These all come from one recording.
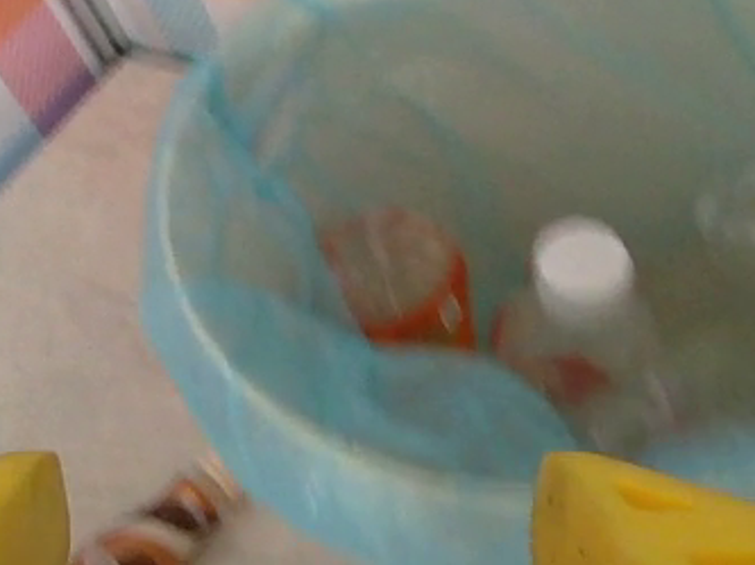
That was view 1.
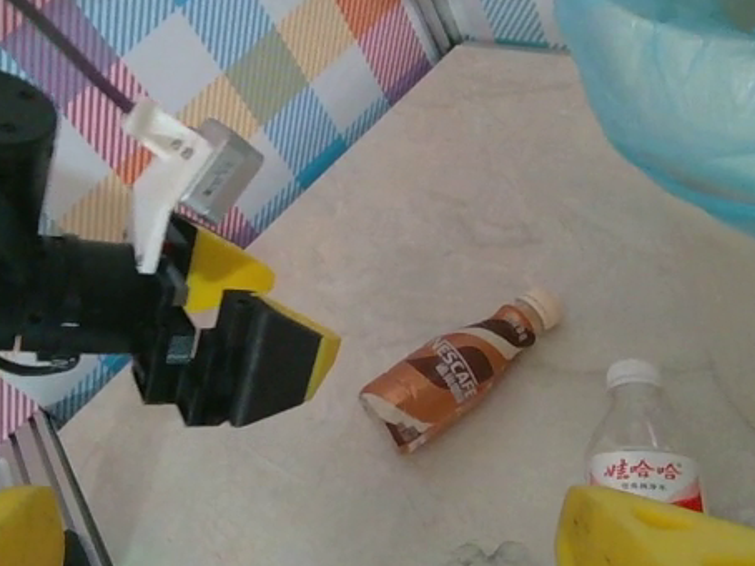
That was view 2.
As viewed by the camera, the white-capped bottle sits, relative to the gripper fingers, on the right.
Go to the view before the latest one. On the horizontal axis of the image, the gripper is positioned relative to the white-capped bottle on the left.
